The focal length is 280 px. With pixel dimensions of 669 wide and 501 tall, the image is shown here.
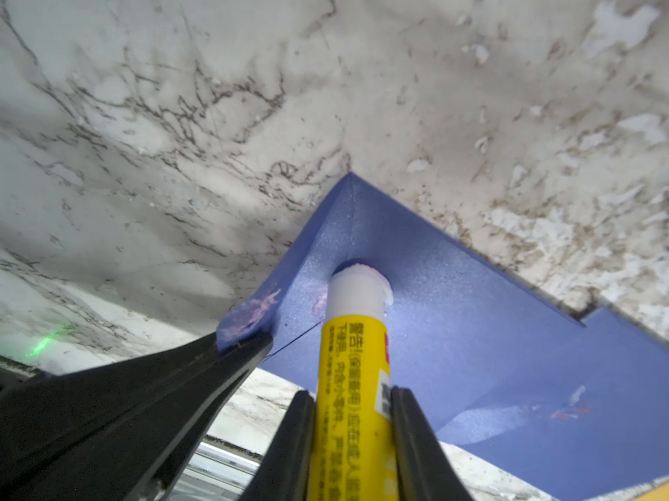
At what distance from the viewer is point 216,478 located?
0.236m

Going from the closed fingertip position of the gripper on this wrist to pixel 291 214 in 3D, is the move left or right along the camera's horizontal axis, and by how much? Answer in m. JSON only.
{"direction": "left", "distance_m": 0.022}

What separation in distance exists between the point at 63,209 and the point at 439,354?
7.38 inches

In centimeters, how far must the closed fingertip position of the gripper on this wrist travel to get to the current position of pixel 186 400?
5.4

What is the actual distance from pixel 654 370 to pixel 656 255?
57mm

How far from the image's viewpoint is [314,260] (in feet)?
0.386

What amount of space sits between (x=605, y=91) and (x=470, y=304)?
0.258 feet

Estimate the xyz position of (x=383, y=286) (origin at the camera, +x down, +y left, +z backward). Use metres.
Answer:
(0.014, -0.020, -0.113)

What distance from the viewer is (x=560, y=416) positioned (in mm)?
139

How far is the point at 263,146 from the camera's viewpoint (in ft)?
0.340

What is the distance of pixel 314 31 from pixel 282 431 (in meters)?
0.101

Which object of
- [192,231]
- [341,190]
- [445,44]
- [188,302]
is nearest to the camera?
[445,44]

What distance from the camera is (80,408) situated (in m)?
0.085

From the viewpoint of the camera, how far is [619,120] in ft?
0.261

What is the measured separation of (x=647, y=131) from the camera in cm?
7.9

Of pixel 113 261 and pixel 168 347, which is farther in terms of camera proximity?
pixel 168 347

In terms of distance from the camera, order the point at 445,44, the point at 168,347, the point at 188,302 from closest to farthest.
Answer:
1. the point at 445,44
2. the point at 188,302
3. the point at 168,347

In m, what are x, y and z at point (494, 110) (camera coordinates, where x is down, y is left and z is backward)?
(-0.041, -0.050, -0.084)

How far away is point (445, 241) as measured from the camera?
106 millimetres

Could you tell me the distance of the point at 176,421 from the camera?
9.2cm

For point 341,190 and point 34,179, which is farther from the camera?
point 34,179

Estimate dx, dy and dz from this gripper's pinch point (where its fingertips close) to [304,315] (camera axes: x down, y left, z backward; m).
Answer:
(-0.021, 0.019, -0.038)

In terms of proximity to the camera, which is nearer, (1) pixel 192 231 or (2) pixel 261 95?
(2) pixel 261 95

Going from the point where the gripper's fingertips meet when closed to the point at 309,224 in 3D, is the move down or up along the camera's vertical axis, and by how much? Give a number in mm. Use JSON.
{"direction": "up", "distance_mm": 60}

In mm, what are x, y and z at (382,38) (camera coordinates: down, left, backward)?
(-58, -14, -82)

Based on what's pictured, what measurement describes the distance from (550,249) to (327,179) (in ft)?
0.285

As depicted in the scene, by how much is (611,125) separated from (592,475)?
0.186 meters
